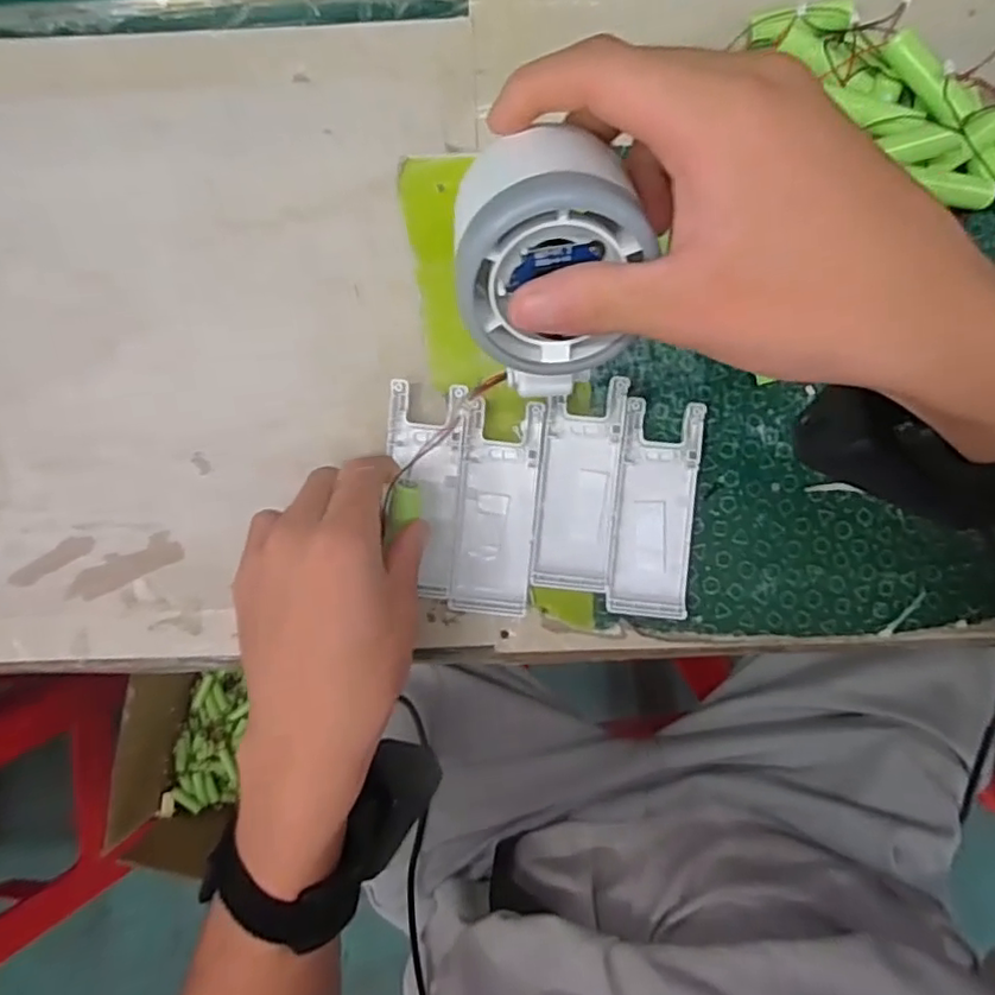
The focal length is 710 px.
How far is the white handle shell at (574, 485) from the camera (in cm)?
35.5
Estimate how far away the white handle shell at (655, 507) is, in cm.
35.3
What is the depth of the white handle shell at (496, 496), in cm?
35.6
